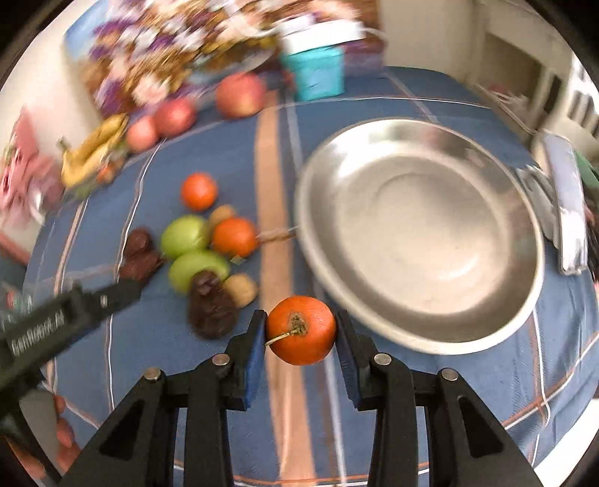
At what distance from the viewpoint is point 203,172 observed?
0.25 meters

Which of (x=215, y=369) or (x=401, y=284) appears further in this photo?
(x=401, y=284)

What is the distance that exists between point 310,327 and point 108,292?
109mm

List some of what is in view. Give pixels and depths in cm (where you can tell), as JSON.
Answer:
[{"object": "orange", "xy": [301, 330], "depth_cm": 9.9}, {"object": "pink bouquet", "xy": [23, 180]}, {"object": "steel plate", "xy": [419, 247], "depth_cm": 17.3}]

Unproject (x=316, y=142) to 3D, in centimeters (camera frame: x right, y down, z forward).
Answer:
(2.0, -12.8, 23.4)

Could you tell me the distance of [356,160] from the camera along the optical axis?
210mm

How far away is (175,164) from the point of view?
0.27 meters

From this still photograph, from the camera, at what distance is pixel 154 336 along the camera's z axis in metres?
0.18

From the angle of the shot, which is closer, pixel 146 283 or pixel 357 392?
pixel 357 392

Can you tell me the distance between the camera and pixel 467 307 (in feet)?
0.47

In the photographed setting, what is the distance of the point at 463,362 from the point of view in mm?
128

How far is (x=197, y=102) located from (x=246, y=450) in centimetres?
50.5

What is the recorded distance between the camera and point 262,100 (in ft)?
0.92

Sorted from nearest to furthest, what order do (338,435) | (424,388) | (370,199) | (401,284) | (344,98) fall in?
(424,388)
(338,435)
(401,284)
(370,199)
(344,98)

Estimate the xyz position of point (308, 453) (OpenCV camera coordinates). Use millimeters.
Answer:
(7, 141, 121)

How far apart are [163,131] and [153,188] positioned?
13.1cm

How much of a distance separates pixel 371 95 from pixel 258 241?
291 millimetres

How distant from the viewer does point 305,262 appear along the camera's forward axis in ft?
0.60
